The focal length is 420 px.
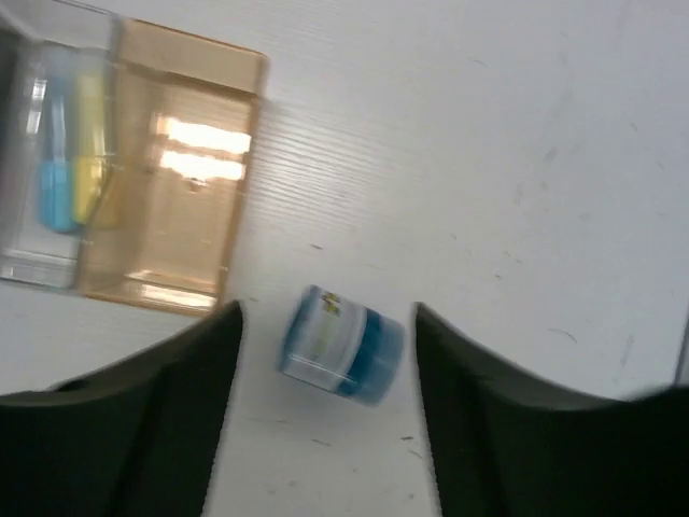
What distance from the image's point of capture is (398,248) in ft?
1.09

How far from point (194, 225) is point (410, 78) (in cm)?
19.9

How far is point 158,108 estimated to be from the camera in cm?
29.8

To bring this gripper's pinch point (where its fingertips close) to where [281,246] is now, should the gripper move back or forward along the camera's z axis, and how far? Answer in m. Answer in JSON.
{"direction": "forward", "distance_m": 0.170}

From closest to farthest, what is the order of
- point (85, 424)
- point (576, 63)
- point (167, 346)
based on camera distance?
point (85, 424) → point (167, 346) → point (576, 63)

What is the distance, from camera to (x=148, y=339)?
30.8cm

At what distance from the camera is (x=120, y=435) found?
6.9cm

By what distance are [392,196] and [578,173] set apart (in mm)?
163

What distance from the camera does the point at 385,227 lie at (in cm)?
33.0

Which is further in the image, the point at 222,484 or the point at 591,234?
the point at 591,234

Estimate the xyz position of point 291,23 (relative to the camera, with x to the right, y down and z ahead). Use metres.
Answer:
(-0.040, -0.178, 0.308)

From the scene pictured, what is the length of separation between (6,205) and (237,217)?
156 millimetres

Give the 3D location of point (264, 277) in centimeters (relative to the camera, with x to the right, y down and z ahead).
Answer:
(-6.1, 0.9, 31.9)

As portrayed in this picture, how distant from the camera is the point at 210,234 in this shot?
31.0cm

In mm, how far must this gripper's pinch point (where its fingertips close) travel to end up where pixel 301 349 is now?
121

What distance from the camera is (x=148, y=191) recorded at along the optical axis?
0.30 meters

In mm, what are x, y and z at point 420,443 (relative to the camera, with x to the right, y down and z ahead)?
(62, 147, 347)

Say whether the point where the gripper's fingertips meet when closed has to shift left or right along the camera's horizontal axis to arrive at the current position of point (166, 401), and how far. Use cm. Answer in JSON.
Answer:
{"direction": "left", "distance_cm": 3.1}

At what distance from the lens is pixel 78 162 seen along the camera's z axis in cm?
27.9

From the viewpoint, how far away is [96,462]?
6.3 cm

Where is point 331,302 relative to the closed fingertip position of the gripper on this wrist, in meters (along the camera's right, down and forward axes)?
(-0.003, 0.008, 0.126)

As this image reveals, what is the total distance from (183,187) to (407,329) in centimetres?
20.2

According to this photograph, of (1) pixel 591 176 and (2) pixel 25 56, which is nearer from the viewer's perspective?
(2) pixel 25 56

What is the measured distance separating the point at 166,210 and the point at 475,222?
0.24 metres

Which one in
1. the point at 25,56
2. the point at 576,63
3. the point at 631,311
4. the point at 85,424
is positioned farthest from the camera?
the point at 631,311

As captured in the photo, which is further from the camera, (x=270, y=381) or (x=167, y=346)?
(x=270, y=381)

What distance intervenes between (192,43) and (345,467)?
32.3 centimetres
